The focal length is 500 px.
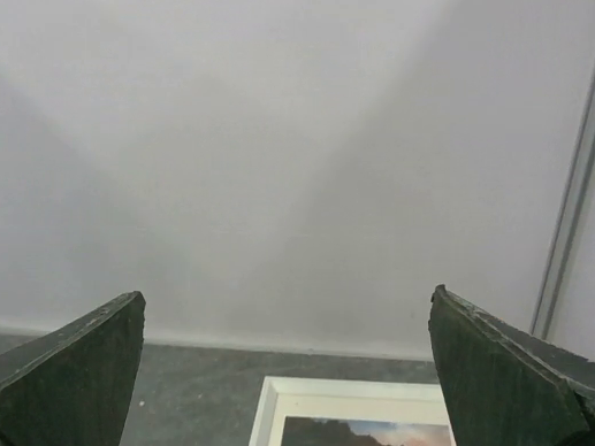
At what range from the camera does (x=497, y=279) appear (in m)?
0.830

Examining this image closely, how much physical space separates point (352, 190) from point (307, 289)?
0.208m

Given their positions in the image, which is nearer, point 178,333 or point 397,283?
point 397,283

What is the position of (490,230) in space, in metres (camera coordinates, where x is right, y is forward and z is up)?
(0.307, 0.794, -0.013)

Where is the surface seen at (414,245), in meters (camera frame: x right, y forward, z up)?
(0.194, 0.824, -0.038)

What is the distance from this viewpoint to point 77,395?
0.325 ft

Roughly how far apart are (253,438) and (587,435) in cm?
73.7

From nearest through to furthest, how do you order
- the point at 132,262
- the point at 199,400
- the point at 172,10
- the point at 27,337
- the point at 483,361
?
the point at 483,361 < the point at 172,10 < the point at 199,400 < the point at 132,262 < the point at 27,337

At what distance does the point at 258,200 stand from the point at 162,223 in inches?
7.21

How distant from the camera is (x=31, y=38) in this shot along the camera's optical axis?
0.759 metres

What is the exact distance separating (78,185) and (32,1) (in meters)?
0.291

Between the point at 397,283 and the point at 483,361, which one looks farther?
the point at 397,283

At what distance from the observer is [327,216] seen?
32.49 inches

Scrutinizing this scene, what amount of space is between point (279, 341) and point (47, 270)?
1.558ft

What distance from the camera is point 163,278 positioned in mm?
930

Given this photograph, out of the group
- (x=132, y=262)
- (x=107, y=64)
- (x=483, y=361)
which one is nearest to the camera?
(x=483, y=361)

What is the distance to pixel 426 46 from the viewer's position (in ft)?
2.257

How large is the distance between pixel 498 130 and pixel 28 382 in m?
0.742

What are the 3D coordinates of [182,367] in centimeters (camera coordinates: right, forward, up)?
(-21.1, 89.7, -26.5)

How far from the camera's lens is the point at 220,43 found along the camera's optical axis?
72.4 centimetres

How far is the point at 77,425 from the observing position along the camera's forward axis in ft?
0.324

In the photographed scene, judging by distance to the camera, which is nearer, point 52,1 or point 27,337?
point 52,1

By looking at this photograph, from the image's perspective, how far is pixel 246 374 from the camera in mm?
878
